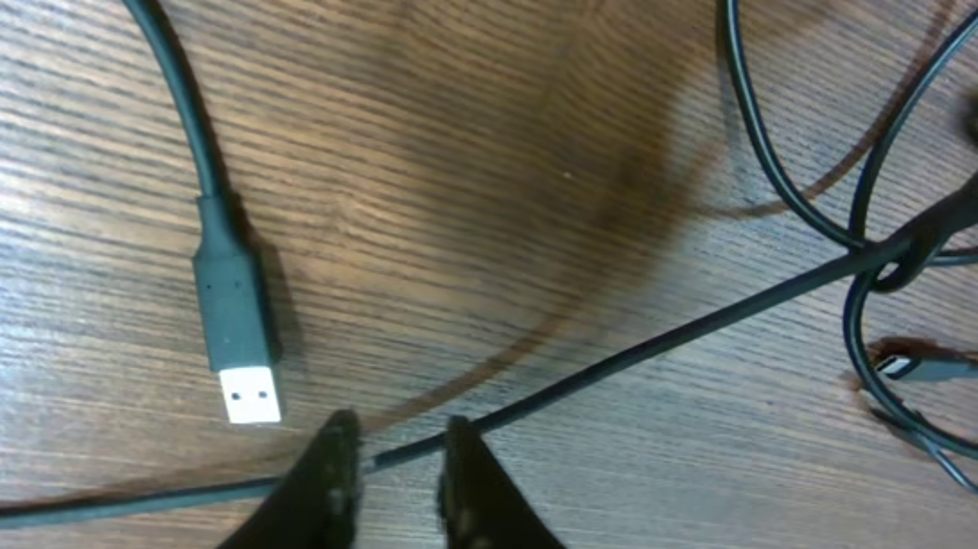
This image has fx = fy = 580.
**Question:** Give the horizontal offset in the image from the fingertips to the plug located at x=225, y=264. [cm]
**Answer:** About 3.6 centimeters to the left.

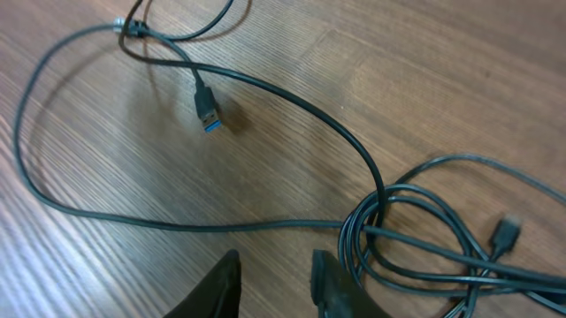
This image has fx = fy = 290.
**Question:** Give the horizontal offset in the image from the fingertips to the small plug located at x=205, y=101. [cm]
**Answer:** About 5.2 centimeters to the left.

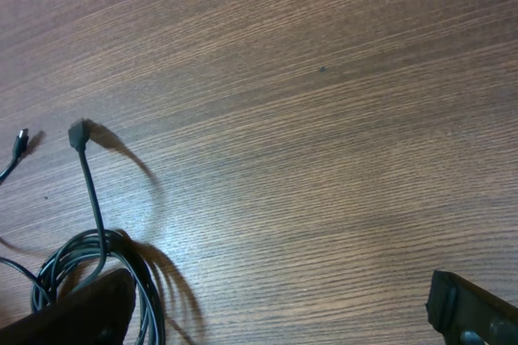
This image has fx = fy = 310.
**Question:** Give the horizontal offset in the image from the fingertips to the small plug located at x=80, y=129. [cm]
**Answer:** About 17.3 centimeters to the left.

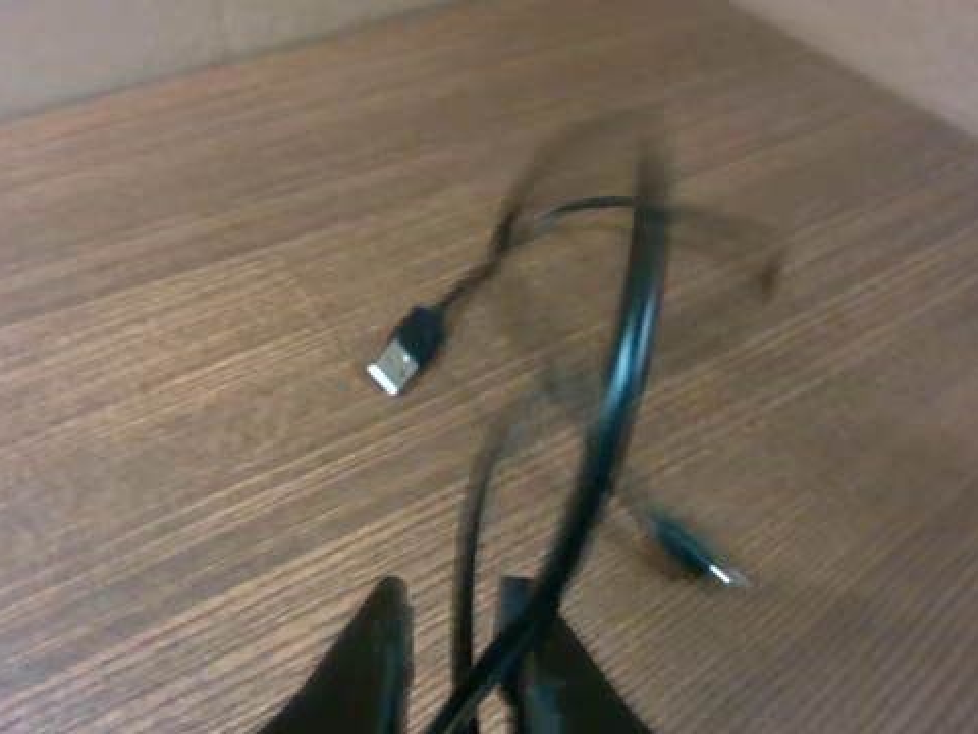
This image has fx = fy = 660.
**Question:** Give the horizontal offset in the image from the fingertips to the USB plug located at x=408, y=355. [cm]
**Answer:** About 1.8 centimeters to the left.

